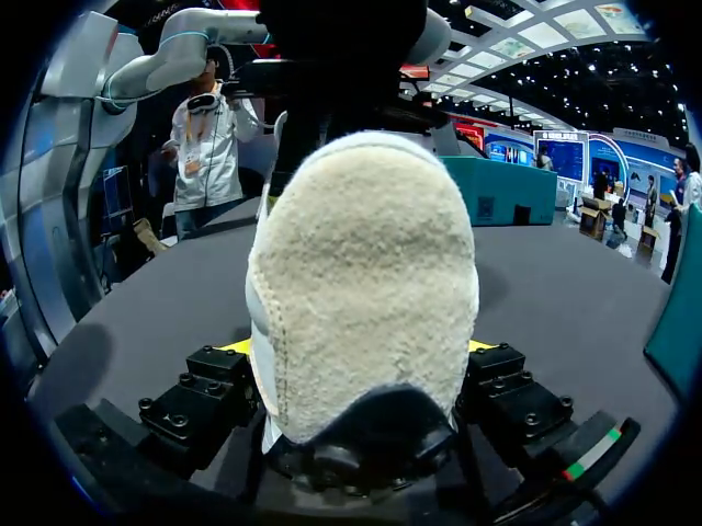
Input: What's the 3D distance point [552, 260] to point [505, 109]? [centimeters]
Output: The real-world distance between point [552, 260] and point [505, 109] is approximately 728.6 cm.
Input: What's the 3D distance point [527, 261] to point [475, 79]? [centimeters]
Output: The real-world distance between point [527, 261] and point [475, 79] is approximately 667.0 cm.
Input: What's the 3D distance point [406, 233] to point [189, 264]? [centimeters]
Output: The real-world distance between point [406, 233] and point [189, 264] is approximately 35.2 cm.
Input: Checking: how far is point [527, 261] from my camera right now? [centimeters]
Output: The distance between the lens and point [527, 261] is 26.6 cm.
Input: Has point [213, 351] got more than 3.5 cm of space between it and the camera? Reply YES or NO.
Output: YES
Input: Compare the depth of point [189, 264] and point [505, 109]. Which is farther?
Output: In terms of distance to the camera, between point [189, 264] and point [505, 109] the larger belongs to point [505, 109].
